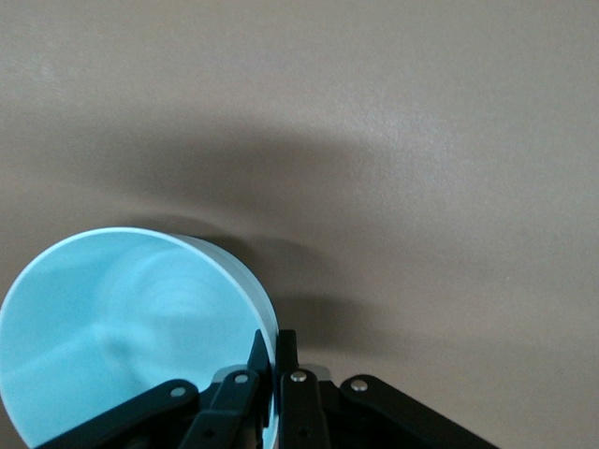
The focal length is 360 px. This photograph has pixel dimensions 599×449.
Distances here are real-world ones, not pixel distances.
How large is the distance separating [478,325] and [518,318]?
19mm

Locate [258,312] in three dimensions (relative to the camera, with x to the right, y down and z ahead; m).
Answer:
(-0.017, 0.034, 0.140)

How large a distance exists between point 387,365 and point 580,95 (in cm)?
15.2

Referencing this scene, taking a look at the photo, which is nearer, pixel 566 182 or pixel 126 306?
pixel 566 182

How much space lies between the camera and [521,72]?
6.20 inches

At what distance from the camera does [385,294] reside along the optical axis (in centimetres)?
17.5

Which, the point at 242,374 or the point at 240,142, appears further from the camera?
the point at 240,142

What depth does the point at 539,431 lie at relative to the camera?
182 mm

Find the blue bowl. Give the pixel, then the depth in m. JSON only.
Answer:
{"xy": [122, 326], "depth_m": 0.189}

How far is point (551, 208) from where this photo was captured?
166 millimetres

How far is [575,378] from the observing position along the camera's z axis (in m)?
0.177

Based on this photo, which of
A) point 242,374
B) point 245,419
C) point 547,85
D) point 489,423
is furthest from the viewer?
point 489,423

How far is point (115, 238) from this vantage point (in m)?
0.150

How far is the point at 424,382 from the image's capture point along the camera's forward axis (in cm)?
18.1

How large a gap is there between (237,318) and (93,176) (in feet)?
0.324

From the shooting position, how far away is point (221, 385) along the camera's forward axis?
116 mm

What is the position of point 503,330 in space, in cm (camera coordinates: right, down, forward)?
(9.8, 5.1, 17.5)

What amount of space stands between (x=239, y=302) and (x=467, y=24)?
0.543 ft
